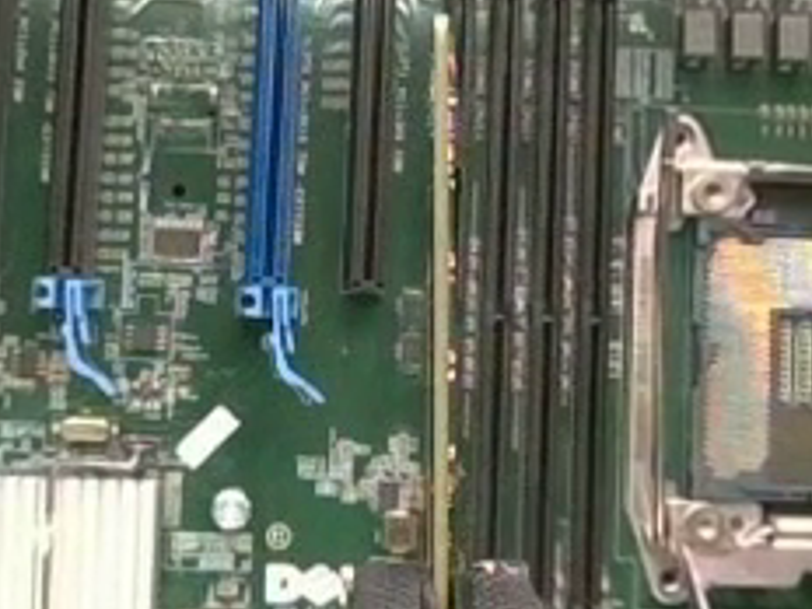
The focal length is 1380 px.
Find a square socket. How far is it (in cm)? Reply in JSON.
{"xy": [810, 362], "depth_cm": 29.4}
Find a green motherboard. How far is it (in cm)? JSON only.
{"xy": [173, 243], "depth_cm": 28.9}
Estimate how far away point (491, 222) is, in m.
0.293
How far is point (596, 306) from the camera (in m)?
0.292
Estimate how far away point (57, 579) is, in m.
0.274
